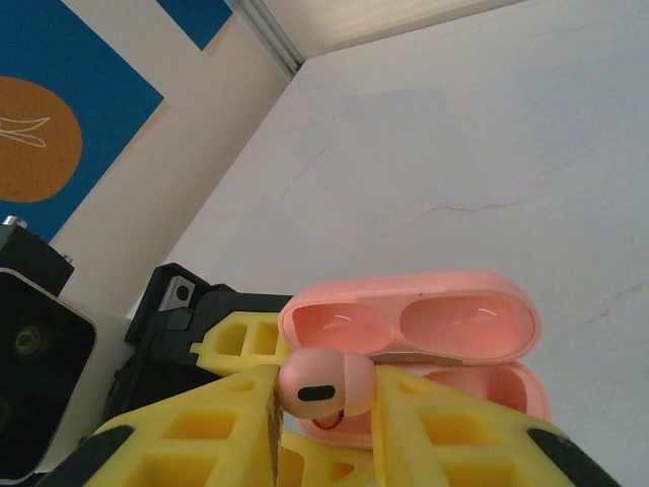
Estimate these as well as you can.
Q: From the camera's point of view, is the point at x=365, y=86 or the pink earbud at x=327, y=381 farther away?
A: point at x=365, y=86
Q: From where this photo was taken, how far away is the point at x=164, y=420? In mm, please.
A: 66
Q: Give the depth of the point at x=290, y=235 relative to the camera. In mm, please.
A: 460
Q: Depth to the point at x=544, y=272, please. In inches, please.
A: 10.7
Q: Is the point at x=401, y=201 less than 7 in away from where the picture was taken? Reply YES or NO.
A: NO
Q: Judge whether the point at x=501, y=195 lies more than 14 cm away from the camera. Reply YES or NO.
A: YES
